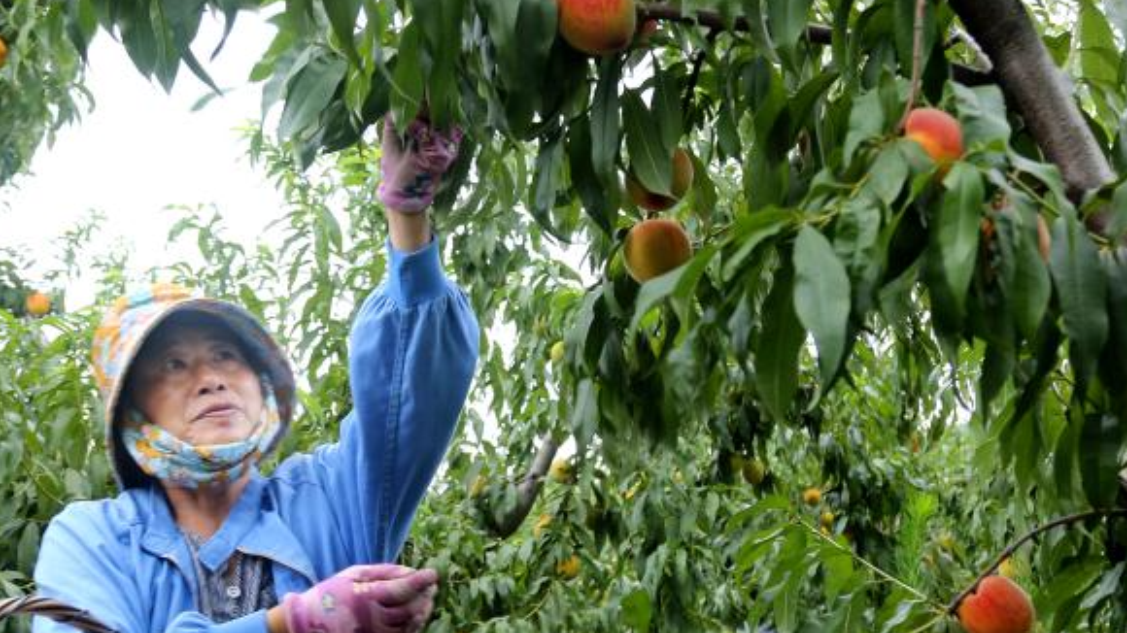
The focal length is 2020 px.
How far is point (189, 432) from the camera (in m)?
2.842
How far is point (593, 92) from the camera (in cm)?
244.6
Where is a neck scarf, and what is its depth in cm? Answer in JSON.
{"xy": [197, 457], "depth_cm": 277.6}
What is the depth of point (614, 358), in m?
2.639
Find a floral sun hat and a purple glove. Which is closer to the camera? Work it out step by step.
Floral sun hat: pixel (142, 325), depth ≈ 286.5 cm
Purple glove: pixel (362, 610), depth ≈ 240.4 cm
Depths: 240.4 < 286.5
Closer to the camera: purple glove
